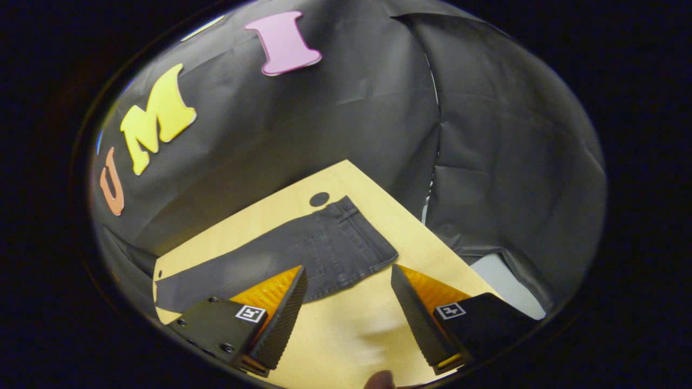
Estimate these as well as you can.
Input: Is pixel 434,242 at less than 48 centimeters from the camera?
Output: yes
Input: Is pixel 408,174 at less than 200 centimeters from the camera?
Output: yes
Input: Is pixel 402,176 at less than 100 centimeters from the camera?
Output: yes
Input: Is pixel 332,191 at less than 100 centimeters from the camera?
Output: yes
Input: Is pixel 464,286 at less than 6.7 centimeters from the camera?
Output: no
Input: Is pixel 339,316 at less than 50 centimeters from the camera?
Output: yes
